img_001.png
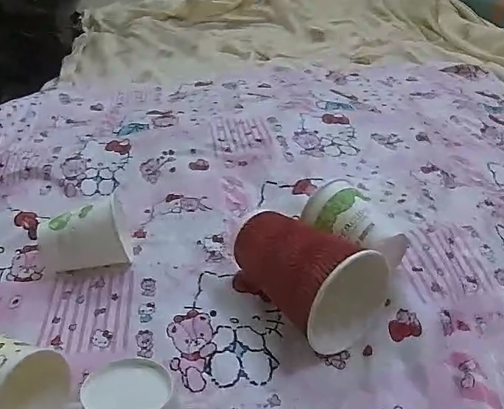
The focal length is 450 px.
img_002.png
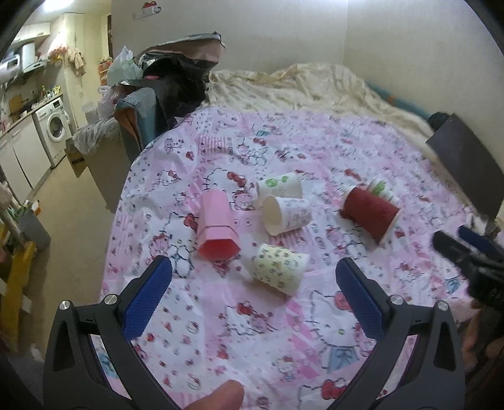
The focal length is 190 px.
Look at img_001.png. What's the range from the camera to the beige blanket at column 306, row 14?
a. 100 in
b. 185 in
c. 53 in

c

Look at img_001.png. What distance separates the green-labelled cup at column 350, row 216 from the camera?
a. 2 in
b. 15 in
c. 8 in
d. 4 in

b

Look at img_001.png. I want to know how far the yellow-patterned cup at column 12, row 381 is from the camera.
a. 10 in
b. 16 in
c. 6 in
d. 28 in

a

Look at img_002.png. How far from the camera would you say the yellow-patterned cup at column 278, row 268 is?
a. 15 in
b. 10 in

b

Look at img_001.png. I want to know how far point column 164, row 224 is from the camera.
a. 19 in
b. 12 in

a

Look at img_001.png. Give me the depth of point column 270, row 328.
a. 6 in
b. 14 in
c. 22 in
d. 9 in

b

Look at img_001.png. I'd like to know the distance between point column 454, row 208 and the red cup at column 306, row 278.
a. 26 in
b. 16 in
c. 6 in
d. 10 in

d

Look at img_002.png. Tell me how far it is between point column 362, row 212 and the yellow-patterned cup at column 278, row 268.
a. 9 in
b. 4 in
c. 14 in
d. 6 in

a

